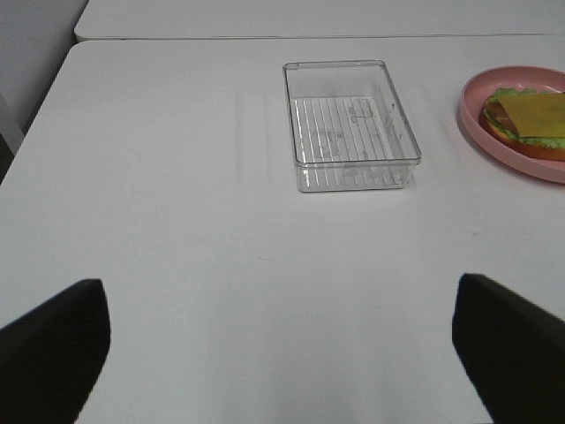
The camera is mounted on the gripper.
Give me the direct distance from the spot at [444, 350] to the spot at [223, 87]. Give it in cm. Return JSON.
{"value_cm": 42.9}

From the camera, how far is the spot at [554, 326], in cm? Return JSON.
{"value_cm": 8.9}

camera to the spot at [223, 87] longer than camera to the spot at [444, 350]? Return JSON.
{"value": true}

Need the farther of the spot at [161, 317] and the spot at [493, 179] from the camera. Return JSON.
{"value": "spot at [493, 179]"}

Estimate depth: the spot at [384, 284]. Give it in cm. Return JSON.
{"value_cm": 40.4}

please estimate depth for the spot at [131, 402]
Give it in cm. Return JSON.
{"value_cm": 33.2}

If I drew a straight line from the spot at [131, 402] to the spot at [493, 179], how long would it be, in cm? Return JSON.
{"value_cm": 42.8}

